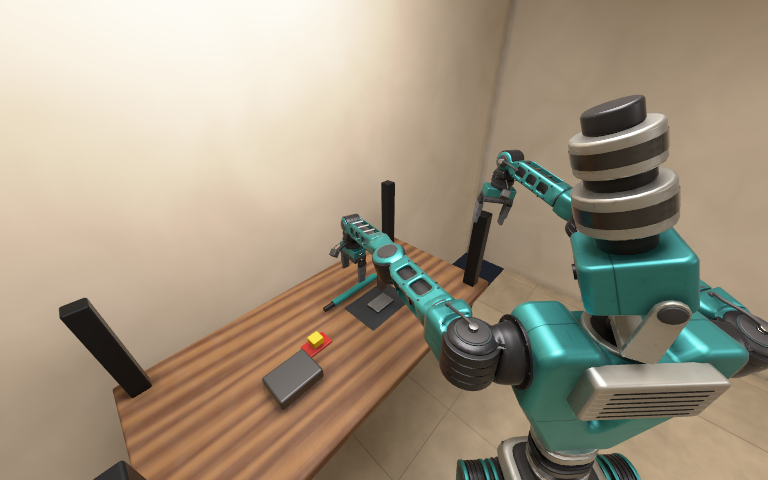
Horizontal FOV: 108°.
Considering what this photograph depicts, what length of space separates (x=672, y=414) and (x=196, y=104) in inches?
48.05

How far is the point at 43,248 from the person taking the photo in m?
0.689

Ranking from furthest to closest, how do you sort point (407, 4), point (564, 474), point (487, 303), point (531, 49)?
point (487, 303) > point (531, 49) > point (407, 4) > point (564, 474)

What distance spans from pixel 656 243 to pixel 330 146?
109.9cm

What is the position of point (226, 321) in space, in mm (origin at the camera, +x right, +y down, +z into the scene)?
(-639, 330, 1132)

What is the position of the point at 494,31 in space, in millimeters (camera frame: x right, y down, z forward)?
(708, -1335, 1788)

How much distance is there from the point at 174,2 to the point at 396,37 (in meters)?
0.850

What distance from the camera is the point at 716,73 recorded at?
1373 millimetres

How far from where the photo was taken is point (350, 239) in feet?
3.125

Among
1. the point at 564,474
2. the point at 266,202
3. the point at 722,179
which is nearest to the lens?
the point at 564,474

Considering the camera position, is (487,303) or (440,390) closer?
(440,390)

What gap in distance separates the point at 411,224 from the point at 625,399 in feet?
5.123

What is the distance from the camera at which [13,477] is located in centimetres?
80.9

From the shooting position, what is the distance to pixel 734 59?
52.04 inches

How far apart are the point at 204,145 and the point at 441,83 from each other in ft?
4.229

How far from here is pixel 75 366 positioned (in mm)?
822

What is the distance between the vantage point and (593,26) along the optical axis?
1599 millimetres

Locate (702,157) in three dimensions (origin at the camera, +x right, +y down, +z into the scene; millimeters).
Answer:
(1724, -446, 1511)

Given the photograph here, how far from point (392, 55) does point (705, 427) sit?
8.120 feet

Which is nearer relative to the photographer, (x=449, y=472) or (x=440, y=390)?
(x=449, y=472)

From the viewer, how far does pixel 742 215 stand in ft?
4.906

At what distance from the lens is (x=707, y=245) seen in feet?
5.355
